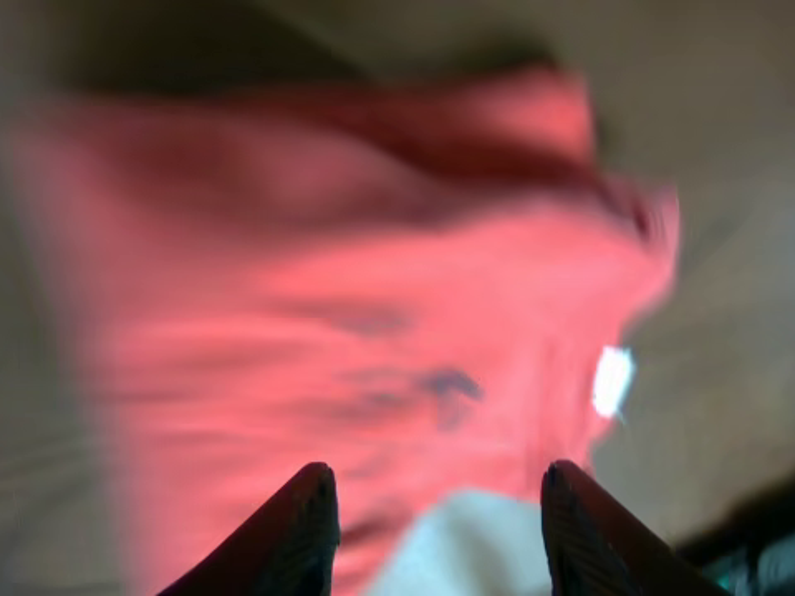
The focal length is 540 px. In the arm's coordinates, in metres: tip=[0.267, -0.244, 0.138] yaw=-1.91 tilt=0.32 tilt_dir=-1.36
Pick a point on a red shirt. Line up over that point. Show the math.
Red shirt: pixel (355, 283)
Where the gripper would land: (349, 288)
Error right in the image ≈ 0.003 m
Error up in the image ≈ 0.001 m
Image right, in the arm's axes = (cos(yaw), sin(yaw)) = (cos(-1.91), sin(-1.91)) = (-0.333, -0.943)
Image up, in the arm's axes = (-sin(yaw), cos(yaw)) = (0.943, -0.333)
Move = error right × image right + error up × image up = 0.003 × (-0.333, -0.943) + 0.001 × (0.943, -0.333) = (0.000, -0.003) m
Goal = tip + move = (0.267, -0.244) + (0.000, -0.003) = (0.267, -0.247) m
Length of the move = √(0.000² + (-0.003)²) = 0.003 m
Lined up before moving (within 0.02 m)? 0.003 < 0.02, so yes
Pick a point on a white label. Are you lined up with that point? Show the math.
White label: pixel (615, 381)
Where the gripper would land: (349, 288)
Error right in the image ≈ 0.140 m
Error up in the image ≈ -0.063 m
Image right, in the arm's axes = (cos(yaw), sin(yaw)) = (cos(-1.91), sin(-1.91)) = (-0.333, -0.943)
Image up, in the arm's axes = (-sin(yaw), cos(yaw)) = (0.943, -0.333)
Move = error right × image right + error up × image up = 0.140 × (-0.333, -0.943) + (-0.063) × (0.943, -0.333) = (-0.106, -0.111) m
Goal = tip + move = (0.267, -0.244) + (-0.106, -0.111) = (0.161, -0.355) m
Length of the move = √((-0.106)² + (-0.111)²) = 0.153 m
Lined up (within 0.02 m)? 0.153 ≥ 0.02, so no
